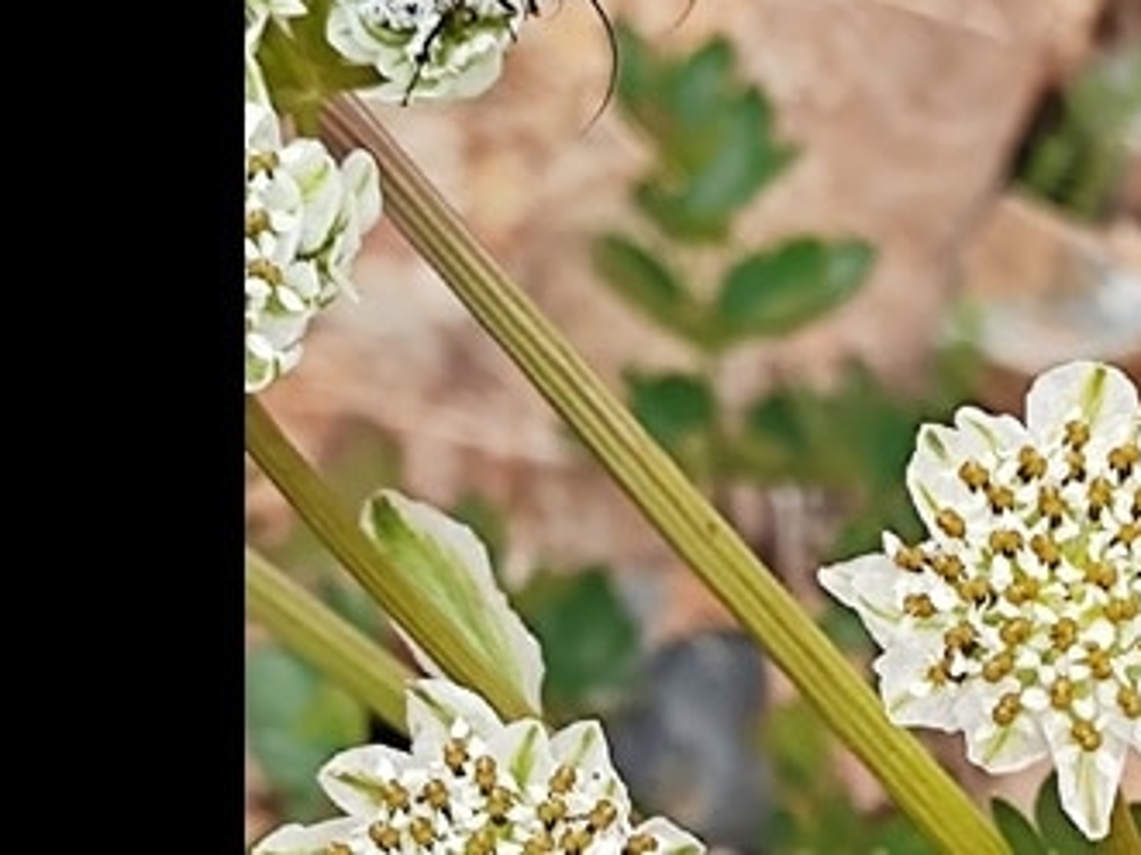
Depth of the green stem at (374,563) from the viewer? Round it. Around 21 cm.
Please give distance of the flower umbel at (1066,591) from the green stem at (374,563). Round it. Around 3 cm.
